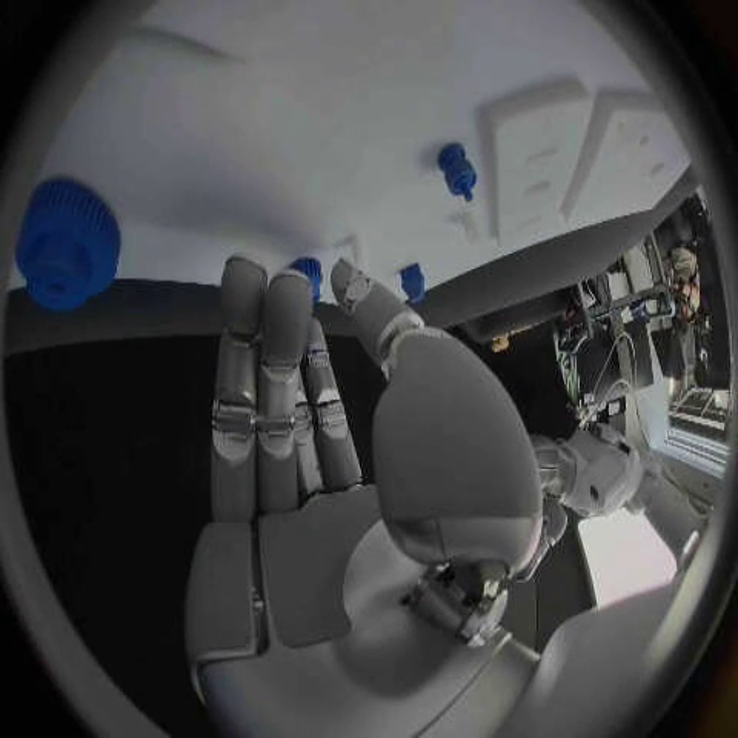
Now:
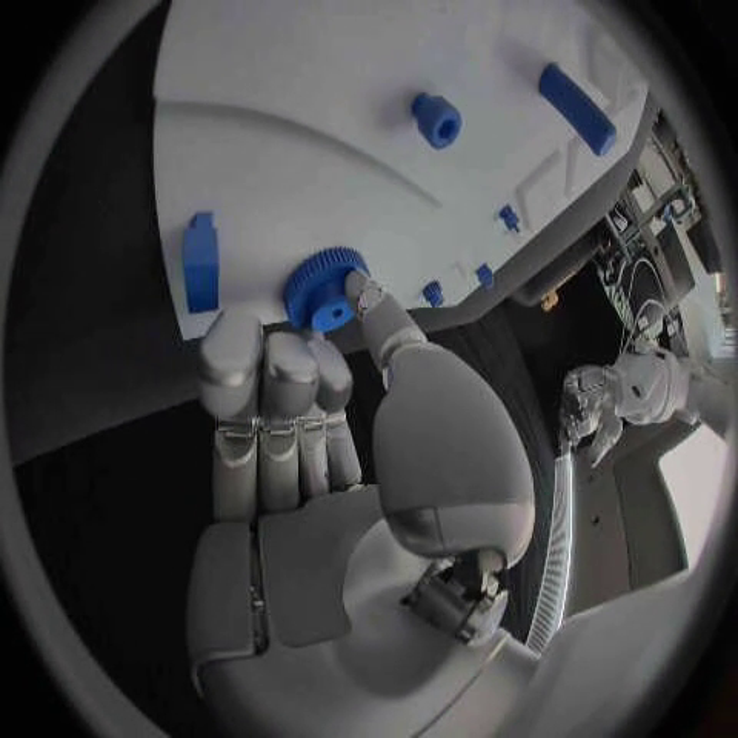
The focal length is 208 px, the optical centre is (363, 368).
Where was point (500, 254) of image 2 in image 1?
[444, 259]
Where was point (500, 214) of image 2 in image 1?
[440, 158]
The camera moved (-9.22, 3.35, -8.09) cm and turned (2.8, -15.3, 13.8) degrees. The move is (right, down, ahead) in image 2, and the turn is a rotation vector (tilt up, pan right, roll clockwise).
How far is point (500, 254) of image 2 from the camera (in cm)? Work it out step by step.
Same point in image 1: (444, 259)
Lens distortion: too large to triangulate
Depth by eye ≈ 23.2 cm
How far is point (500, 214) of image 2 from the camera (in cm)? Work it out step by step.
Same point in image 1: (440, 158)
Lens distortion: too large to triangulate
Depth by eye ≈ 14.6 cm
